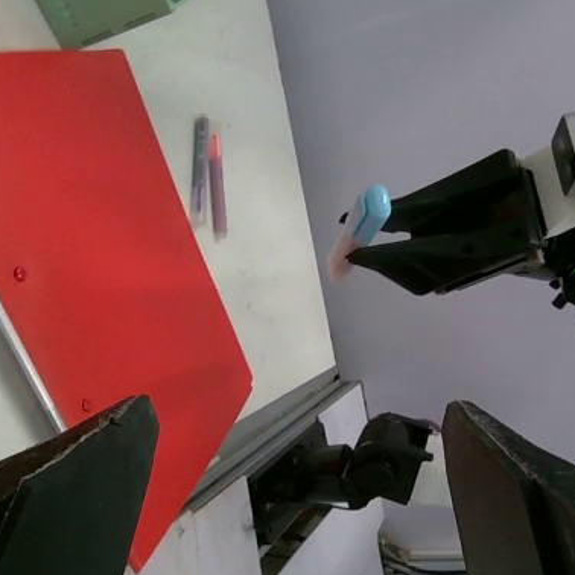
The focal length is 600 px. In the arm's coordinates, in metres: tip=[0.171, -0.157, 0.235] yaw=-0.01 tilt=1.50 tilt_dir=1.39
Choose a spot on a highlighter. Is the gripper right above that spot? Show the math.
Highlighter: at (368, 213)
Going straight down, the gripper lands: left of the image
Offset right in the image ~ 0.146 m
Offset up in the image ~ 0.187 m
Image right, in the arm's axes = (cos(yaw), sin(yaw)) = (cos(-0.01), sin(-0.01)) = (1.000, -0.010)
Image up, in the arm's axes = (-sin(yaw), cos(yaw)) = (0.010, 1.000)
Move = offset right * image right + offset up * image up = 0.146 * (1.000, -0.010) + 0.187 * (0.010, 1.000) = (0.148, 0.186) m
Target = tip + move = (0.171, -0.157) + (0.148, 0.186) = (0.319, 0.029) m
Length of the move = sqrt(0.148**2 + 0.186**2) = 0.238 m
Lined up (within 0.02 m)? 0.238 >= 0.02, so no
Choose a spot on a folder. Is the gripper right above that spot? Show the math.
Folder: at (57, 231)
Going straight down, the gripper lands: left of the image
Offset right in the image ~ 0.079 m
Offset up in the image ~ 0.177 m
Image right, in the arm's axes = (cos(yaw), sin(yaw)) = (cos(-0.01), sin(-0.01)) = (1.000, -0.010)
Image up, in the arm's axes = (-sin(yaw), cos(yaw)) = (0.010, 1.000)
Move = offset right * image right + offset up * image up = 0.079 * (1.000, -0.010) + 0.177 * (0.010, 1.000) = (0.081, 0.176) m
Target = tip + move = (0.171, -0.157) + (0.081, 0.176) = (0.252, 0.019) m
Length of the move = sqrt(0.081**2 + 0.176**2) = 0.194 m
Lined up (within 0.02 m)? 0.194 >= 0.02, so no
